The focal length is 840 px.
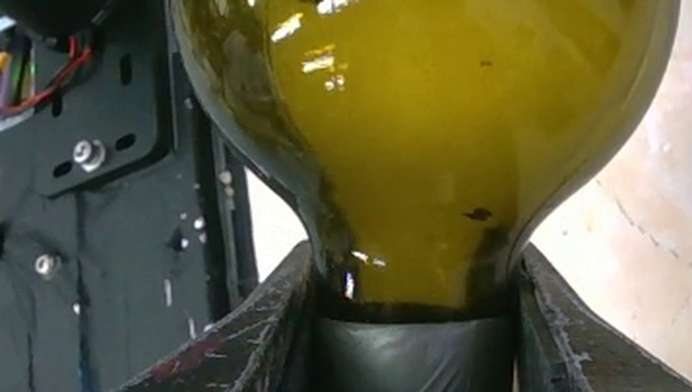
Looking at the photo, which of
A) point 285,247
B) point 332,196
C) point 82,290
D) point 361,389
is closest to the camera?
point 361,389

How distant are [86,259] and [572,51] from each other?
308 mm

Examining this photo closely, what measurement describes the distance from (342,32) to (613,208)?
0.623 ft

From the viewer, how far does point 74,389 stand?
0.352m

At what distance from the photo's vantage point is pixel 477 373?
0.292ft

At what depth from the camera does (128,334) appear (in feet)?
1.142

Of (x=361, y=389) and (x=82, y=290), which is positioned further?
(x=82, y=290)

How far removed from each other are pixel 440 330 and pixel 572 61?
0.118 ft

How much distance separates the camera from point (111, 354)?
0.349 metres

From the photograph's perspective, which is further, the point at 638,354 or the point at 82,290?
the point at 82,290

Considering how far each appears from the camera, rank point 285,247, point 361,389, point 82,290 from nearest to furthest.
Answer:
1. point 361,389
2. point 285,247
3. point 82,290

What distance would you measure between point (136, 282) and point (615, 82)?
283 mm

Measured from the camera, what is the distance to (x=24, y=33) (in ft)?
1.402

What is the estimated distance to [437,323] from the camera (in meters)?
0.104

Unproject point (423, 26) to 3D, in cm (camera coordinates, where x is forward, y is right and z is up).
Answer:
(9.4, 0.9, 1.9)

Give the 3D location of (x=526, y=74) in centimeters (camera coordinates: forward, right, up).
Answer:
(9.5, 2.1, 1.4)

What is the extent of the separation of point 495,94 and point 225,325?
43 millimetres

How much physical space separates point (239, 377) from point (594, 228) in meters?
0.202

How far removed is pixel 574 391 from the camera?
8.0 cm

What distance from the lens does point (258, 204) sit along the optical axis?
1.111 ft

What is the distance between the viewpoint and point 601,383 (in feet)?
0.268

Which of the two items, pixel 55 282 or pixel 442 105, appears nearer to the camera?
pixel 442 105

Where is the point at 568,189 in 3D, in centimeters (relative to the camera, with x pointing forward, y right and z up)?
(10.8, 3.0, 0.1)
